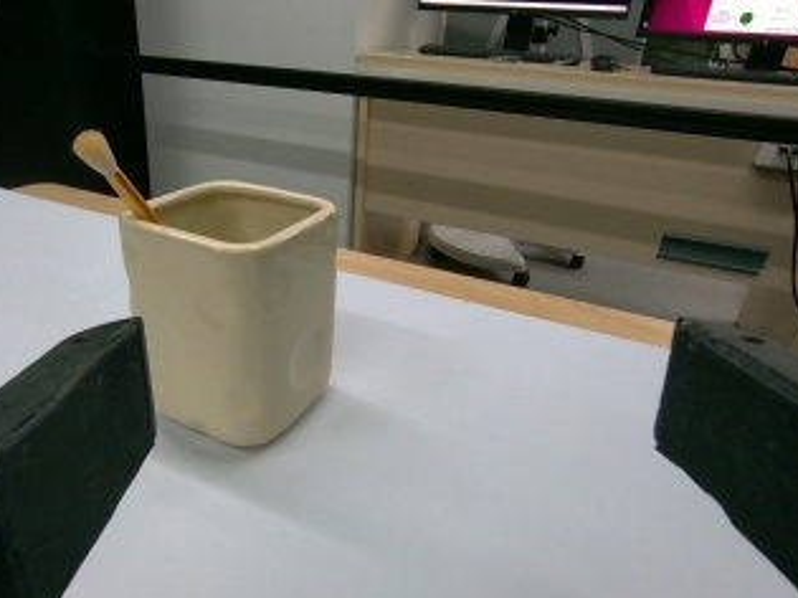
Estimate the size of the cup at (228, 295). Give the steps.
Real span: about 13.2 cm
Edges: (228, 183), (228, 442)
Span in the image = 442 - 183 = 259 px
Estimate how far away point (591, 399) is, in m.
0.318
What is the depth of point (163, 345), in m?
0.251
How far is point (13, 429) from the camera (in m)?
0.060
